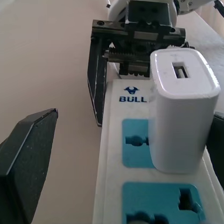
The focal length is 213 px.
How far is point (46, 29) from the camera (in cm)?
35.4
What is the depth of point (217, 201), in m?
0.09
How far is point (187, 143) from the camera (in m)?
0.09
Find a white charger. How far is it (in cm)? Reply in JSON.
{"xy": [181, 111], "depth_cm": 8.0}
